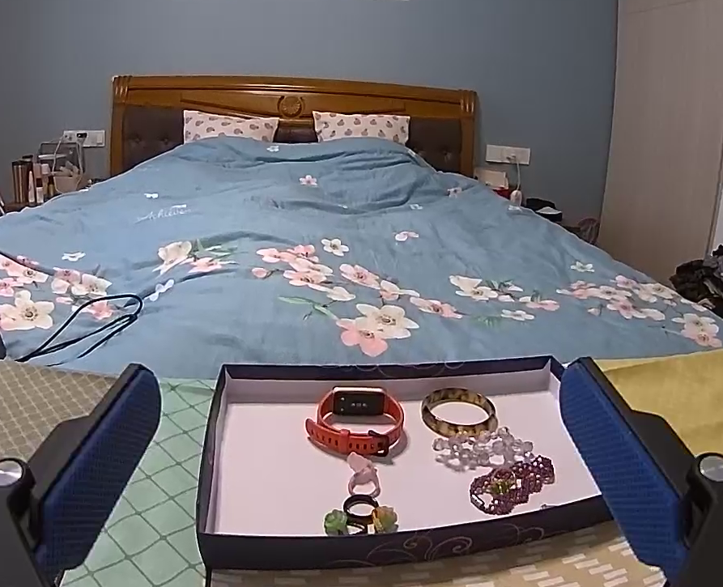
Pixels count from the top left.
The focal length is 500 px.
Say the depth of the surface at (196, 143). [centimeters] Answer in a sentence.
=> From the viewpoint of this photo, the surface at (196, 143) is 198.6 cm away.
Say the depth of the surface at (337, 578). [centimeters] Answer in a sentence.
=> From the viewpoint of this photo, the surface at (337, 578) is 24.9 cm away.
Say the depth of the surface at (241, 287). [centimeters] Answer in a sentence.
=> From the viewpoint of this photo, the surface at (241, 287) is 73.5 cm away.
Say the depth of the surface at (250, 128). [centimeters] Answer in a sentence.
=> From the viewpoint of this photo, the surface at (250, 128) is 209.8 cm away.
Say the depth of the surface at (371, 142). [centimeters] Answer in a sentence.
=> From the viewpoint of this photo, the surface at (371, 142) is 207.7 cm away.
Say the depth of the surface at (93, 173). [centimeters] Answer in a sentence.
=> From the viewpoint of this photo, the surface at (93, 173) is 229.1 cm away.
